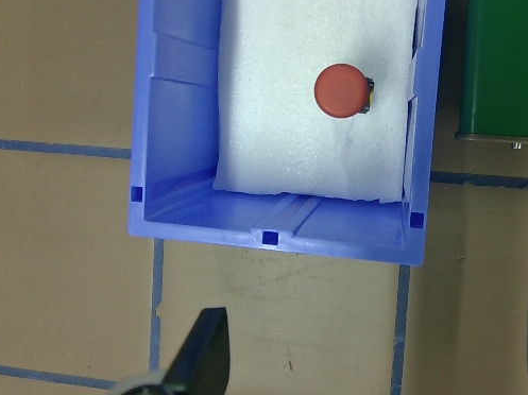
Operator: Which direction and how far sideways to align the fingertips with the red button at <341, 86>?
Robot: 1 cm left.
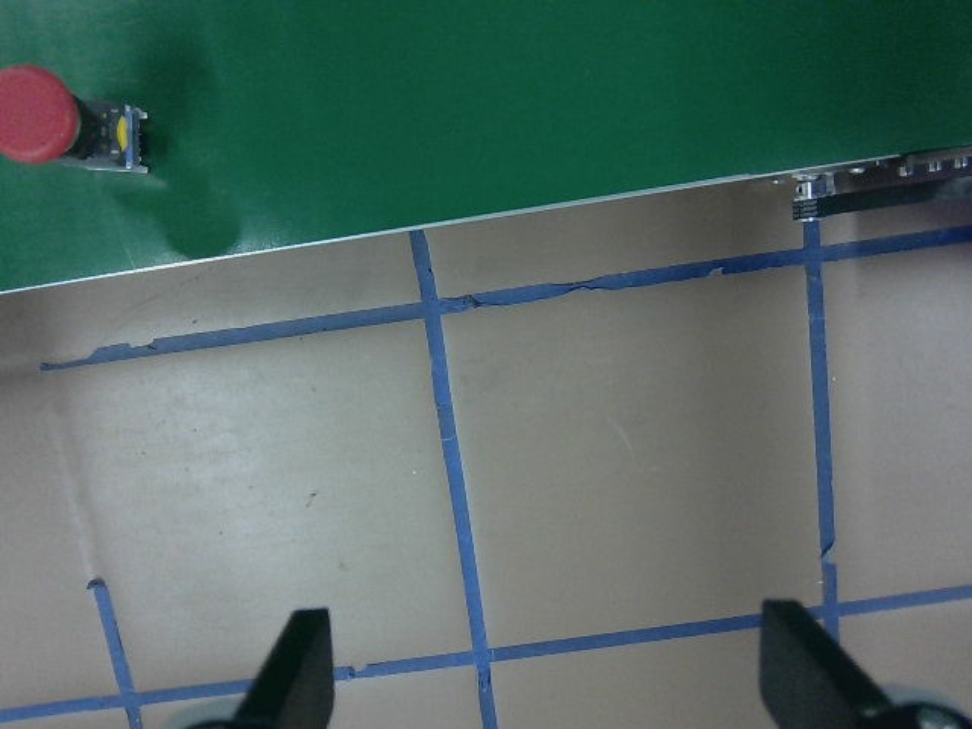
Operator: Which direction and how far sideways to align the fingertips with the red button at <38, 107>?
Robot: 20 cm left.
